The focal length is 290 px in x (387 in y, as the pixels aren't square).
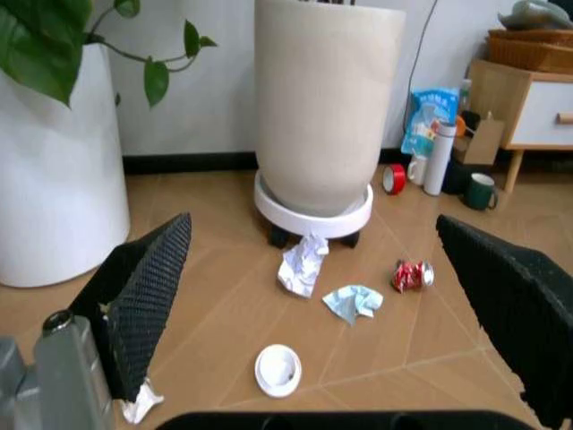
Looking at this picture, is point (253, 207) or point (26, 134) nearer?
point (26, 134)

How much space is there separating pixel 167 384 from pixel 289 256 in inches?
14.69

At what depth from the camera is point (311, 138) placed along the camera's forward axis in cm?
72.4

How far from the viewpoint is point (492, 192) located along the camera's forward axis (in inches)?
43.00

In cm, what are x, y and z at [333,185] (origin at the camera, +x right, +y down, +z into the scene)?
(14.0, -6.2, 77.4)

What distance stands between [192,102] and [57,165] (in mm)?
575

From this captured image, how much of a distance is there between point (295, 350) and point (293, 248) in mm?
229

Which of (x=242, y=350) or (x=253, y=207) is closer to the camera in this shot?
(x=242, y=350)

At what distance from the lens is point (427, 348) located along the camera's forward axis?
65.4 cm

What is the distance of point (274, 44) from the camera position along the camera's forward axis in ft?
2.29

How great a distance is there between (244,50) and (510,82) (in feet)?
3.49

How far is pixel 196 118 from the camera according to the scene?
1.16 metres

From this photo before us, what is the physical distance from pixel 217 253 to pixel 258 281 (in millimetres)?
154

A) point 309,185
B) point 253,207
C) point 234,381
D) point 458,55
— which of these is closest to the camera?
point 234,381

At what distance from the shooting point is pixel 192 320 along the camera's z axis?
2.211 ft

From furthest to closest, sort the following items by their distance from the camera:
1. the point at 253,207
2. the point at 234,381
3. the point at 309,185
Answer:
the point at 253,207 → the point at 309,185 → the point at 234,381

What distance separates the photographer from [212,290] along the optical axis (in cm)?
74.6

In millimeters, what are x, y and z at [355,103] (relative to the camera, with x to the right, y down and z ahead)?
(181, -207, 697)

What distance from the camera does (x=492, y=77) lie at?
119.8 cm

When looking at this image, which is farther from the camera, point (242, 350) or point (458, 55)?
point (458, 55)

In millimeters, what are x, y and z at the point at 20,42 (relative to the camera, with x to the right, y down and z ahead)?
(-442, -221, 479)

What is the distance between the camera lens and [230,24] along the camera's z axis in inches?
41.71

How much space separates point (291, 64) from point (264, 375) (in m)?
0.53
